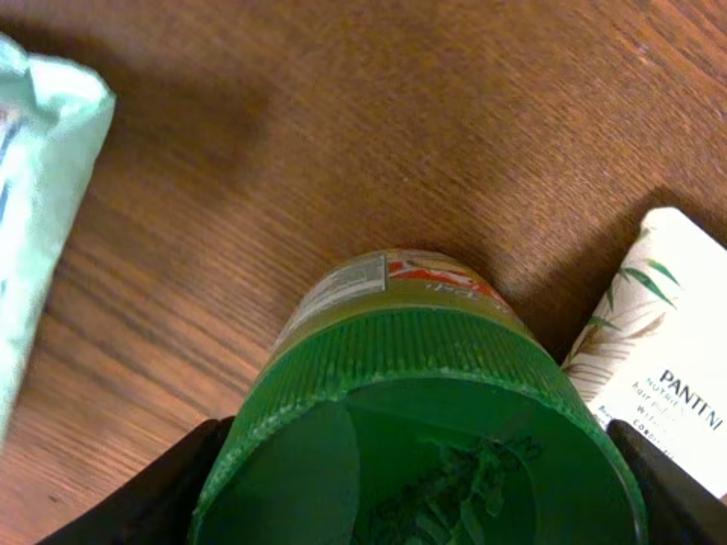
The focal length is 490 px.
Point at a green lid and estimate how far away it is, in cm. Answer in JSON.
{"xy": [417, 438], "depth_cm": 10.7}
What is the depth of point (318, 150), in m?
0.134
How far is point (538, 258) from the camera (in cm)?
14.6
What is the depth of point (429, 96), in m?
0.133
